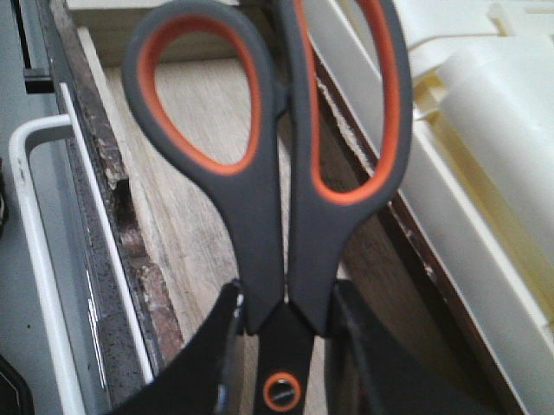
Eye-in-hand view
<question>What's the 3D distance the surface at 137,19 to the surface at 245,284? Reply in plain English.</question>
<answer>About 0.203m apart.</answer>
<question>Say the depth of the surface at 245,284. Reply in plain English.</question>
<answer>That's 0.117m.</answer>
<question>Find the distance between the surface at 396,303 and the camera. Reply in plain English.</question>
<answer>I'd say 0.274m.</answer>
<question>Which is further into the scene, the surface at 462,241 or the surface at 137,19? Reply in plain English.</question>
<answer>The surface at 137,19 is further.</answer>
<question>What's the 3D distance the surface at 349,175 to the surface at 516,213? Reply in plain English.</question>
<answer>Somewhere around 0.086m.</answer>
